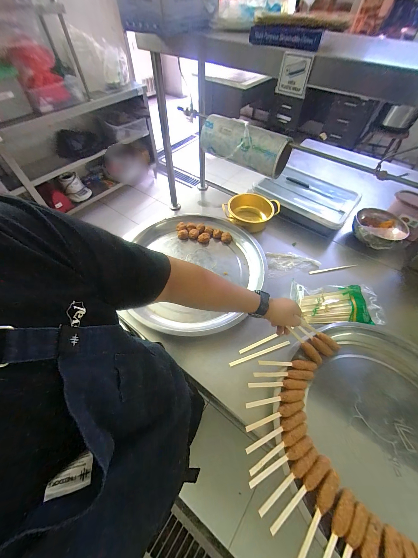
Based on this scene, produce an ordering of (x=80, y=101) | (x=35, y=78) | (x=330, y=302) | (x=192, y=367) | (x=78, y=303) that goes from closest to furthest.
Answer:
(x=78, y=303) < (x=192, y=367) < (x=330, y=302) < (x=35, y=78) < (x=80, y=101)

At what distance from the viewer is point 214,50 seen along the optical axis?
1.515 ft

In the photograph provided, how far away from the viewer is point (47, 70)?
147.7 centimetres

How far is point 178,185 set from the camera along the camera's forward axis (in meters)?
2.542

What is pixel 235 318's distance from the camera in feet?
1.901

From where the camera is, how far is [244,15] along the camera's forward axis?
0.479 metres

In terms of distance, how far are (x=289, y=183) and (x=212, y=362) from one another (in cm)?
82.8

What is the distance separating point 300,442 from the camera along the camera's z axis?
43.0 centimetres

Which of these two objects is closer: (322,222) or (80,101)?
(322,222)

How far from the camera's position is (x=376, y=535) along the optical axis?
0.367 m

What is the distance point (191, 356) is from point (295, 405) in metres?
0.269

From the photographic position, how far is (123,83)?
192.9 centimetres

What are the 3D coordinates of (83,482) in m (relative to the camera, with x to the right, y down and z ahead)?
(-0.106, 0.171, 0.175)

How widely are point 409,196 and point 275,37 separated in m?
0.748

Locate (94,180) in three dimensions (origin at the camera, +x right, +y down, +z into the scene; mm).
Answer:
(-1209, -1041, 2189)

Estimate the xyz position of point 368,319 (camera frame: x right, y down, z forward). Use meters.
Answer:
(0.470, 0.120, 0.611)

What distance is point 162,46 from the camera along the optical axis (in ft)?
1.592

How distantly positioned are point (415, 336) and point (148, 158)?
111.81 inches

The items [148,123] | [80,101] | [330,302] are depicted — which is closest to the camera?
[330,302]

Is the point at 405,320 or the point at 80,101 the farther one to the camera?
the point at 80,101

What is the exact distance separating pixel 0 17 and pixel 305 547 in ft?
8.586

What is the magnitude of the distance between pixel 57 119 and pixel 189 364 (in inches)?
91.73

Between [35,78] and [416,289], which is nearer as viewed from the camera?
[416,289]
